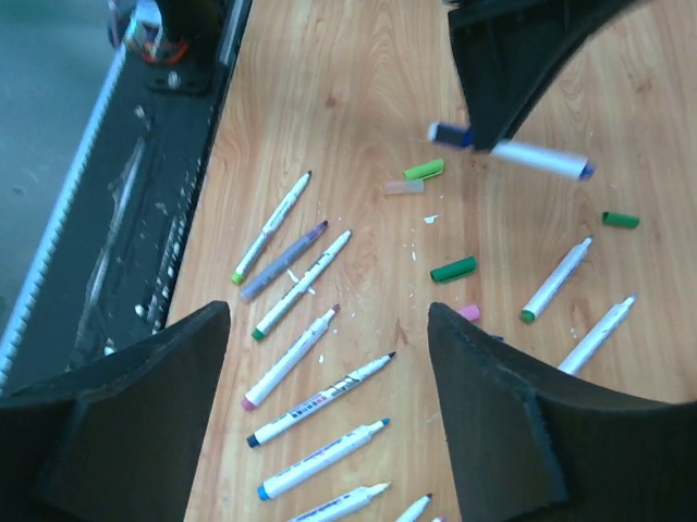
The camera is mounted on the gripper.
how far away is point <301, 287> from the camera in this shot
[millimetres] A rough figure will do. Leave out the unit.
370
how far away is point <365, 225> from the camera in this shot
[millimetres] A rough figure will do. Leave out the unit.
404
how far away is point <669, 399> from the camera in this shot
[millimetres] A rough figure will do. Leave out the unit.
342
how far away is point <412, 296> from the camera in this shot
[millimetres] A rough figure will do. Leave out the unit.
377
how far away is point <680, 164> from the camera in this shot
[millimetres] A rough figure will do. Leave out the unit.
431
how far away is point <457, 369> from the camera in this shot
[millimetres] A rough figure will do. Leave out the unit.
112
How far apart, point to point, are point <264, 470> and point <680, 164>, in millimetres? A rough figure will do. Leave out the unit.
494
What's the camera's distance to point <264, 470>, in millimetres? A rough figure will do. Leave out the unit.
322
